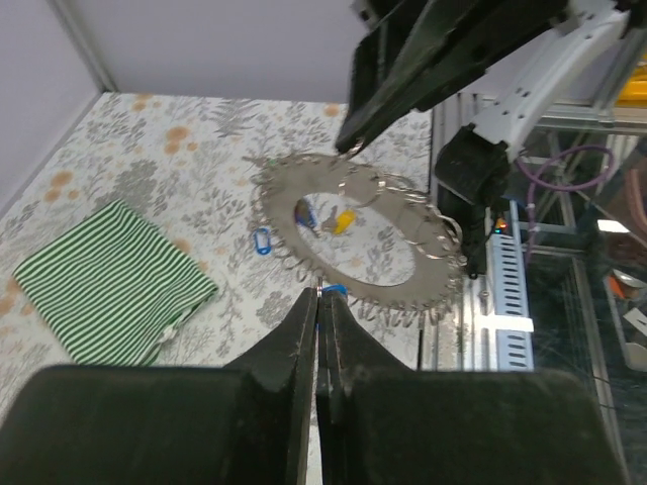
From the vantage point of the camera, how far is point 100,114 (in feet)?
2.66

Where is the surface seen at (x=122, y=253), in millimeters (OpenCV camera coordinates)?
(-305, 8, 586)

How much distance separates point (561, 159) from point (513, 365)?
413 mm

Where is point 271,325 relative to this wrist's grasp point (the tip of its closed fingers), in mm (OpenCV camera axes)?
(-68, 84, 368)

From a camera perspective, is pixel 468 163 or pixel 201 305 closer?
pixel 468 163

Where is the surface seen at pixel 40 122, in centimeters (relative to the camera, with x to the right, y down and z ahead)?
(-55.2, -24.2, 75.0)

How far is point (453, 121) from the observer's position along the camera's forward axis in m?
0.72

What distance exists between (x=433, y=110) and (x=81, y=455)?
804 mm

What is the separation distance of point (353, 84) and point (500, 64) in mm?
627

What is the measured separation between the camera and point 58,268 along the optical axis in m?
0.58

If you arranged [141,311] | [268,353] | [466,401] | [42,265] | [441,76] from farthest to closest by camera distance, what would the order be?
[42,265], [141,311], [441,76], [268,353], [466,401]

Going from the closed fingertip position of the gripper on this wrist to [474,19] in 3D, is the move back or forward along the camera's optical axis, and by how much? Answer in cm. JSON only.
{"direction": "forward", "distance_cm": 3.3}

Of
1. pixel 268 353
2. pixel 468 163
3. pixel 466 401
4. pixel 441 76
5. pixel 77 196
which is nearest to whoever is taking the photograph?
pixel 466 401

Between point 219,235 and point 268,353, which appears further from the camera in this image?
point 219,235

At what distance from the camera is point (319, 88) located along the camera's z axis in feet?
2.68

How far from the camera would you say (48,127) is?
76.7 cm

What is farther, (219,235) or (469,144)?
(219,235)

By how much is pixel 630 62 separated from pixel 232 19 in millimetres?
697

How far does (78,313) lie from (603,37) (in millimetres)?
732

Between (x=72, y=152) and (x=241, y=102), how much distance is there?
1.113ft

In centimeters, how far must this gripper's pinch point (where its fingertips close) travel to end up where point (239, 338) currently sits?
38.9

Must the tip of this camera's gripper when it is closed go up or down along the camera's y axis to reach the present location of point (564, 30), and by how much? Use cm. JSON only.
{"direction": "up", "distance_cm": 12.6}

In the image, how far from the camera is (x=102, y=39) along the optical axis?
0.81 metres

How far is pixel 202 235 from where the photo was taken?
610 mm

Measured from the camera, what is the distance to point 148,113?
80.1 cm

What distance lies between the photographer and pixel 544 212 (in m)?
0.60

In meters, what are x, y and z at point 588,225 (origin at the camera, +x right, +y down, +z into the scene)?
(0.393, -0.033, 0.581)
